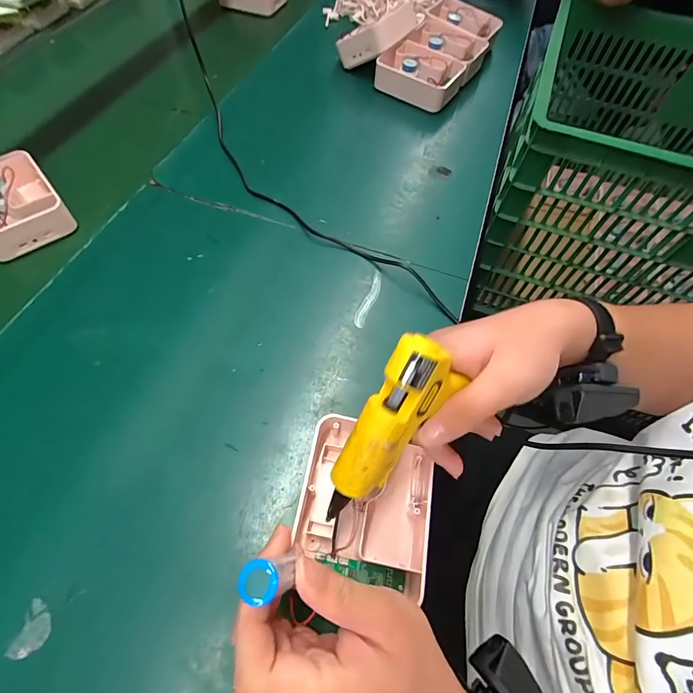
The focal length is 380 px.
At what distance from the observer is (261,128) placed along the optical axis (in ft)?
1.789

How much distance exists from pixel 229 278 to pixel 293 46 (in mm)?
481

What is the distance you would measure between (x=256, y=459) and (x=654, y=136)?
41.58 inches

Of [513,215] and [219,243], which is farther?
[513,215]

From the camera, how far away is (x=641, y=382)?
0.377m

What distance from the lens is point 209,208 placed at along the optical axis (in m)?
0.485

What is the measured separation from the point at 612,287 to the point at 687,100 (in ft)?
1.474

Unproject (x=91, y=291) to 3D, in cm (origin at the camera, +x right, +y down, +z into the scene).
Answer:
(-28.0, -6.1, 41.1)

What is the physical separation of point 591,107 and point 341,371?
0.914 metres

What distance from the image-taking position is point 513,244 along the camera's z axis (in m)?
0.677

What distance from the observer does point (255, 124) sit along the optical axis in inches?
21.45

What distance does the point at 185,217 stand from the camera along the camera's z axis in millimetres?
471

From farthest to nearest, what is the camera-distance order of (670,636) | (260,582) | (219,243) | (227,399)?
(219,243)
(227,399)
(670,636)
(260,582)

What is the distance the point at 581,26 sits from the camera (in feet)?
2.415

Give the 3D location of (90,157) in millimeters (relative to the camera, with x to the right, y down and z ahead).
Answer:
(-421, -310, 614)

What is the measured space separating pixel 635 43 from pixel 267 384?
0.943 meters

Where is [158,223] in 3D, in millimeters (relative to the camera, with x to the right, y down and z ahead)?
(-232, -152, 463)

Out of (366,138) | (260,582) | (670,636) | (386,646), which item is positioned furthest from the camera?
(366,138)

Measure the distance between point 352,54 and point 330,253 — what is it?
41.9 cm

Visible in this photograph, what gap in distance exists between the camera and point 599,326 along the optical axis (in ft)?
0.951

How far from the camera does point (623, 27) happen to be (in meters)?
0.701

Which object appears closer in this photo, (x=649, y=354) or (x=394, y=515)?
(x=394, y=515)

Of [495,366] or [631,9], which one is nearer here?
[495,366]
